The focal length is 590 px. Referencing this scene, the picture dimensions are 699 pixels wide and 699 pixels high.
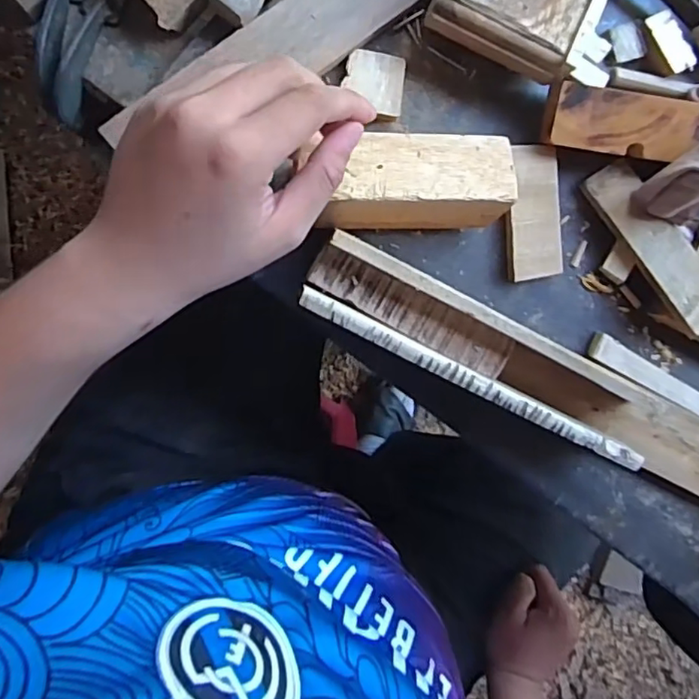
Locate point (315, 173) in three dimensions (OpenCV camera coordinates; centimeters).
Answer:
(-1.5, -8.5, 26.6)

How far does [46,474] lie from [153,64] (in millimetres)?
340

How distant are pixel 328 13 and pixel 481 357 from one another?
223 mm

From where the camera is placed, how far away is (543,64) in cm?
31.2

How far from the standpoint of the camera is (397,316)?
33.8 centimetres

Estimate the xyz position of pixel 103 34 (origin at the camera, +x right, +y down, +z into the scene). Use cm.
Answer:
(-14.5, -18.8, 32.8)

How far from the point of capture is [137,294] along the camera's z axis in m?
0.267

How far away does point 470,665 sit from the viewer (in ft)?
1.992

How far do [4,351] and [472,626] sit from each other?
50.8 centimetres

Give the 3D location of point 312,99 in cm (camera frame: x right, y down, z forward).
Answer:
(-1.6, -11.0, 24.0)

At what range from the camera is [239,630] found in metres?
0.243

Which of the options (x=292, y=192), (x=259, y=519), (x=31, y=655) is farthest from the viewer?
(x=259, y=519)

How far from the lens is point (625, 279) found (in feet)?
1.208

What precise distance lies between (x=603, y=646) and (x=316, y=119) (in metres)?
1.393

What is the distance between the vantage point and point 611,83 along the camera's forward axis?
1.148ft

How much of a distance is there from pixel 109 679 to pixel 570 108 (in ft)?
1.132

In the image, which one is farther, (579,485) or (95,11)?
(579,485)

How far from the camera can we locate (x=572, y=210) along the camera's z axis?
36.9 centimetres

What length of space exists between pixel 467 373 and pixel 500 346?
32mm

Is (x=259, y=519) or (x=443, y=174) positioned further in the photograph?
(x=259, y=519)

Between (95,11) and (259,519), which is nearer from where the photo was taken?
(95,11)

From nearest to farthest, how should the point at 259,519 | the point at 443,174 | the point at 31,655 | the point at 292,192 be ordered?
the point at 31,655, the point at 292,192, the point at 443,174, the point at 259,519

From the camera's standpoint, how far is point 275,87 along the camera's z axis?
0.239m
